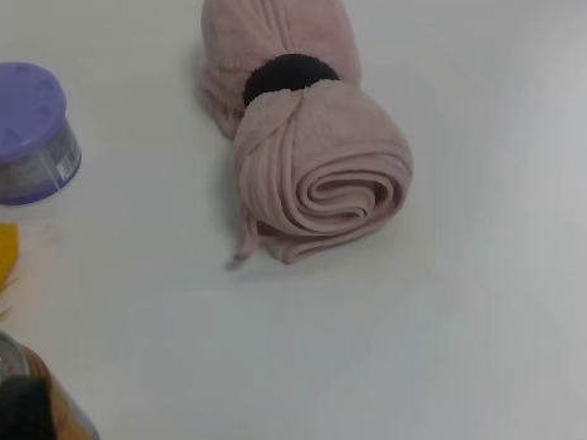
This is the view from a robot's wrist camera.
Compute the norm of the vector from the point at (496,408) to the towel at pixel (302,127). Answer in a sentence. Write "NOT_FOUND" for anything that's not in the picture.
Measured point to point, the point at (496,408) and the towel at pixel (302,127) are 17.8 centimetres apart.
